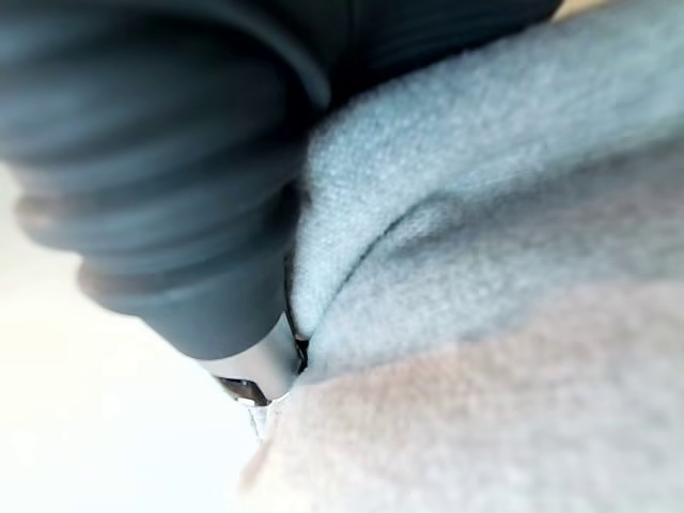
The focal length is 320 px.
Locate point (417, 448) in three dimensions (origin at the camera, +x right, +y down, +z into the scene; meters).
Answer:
(0.026, 0.055, 0.100)

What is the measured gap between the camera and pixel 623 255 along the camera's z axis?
0.084 m

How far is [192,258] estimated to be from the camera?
0.066m

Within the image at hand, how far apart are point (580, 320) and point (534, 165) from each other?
44mm

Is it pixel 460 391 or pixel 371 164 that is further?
pixel 460 391

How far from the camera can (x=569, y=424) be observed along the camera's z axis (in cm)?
7.7

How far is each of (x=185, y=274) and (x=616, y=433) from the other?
0.325ft

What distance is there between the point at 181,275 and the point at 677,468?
0.352 ft

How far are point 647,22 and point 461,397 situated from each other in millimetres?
116

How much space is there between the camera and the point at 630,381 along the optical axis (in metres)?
0.073

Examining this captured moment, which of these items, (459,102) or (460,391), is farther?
(460,391)

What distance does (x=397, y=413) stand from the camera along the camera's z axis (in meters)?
0.109

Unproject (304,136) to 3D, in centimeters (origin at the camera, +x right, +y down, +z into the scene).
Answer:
(-0.6, -2.5, 6.1)

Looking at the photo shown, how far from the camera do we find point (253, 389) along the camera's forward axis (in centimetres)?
9.8

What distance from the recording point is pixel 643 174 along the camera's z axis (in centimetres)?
9.0

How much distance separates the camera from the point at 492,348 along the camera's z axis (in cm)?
9.7

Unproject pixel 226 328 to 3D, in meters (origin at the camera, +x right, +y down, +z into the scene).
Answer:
(-0.026, 0.014, 0.078)

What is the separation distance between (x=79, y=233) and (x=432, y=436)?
10.2cm

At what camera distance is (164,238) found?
0.061 m

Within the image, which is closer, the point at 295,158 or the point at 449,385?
the point at 295,158

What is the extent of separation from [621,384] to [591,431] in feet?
0.042
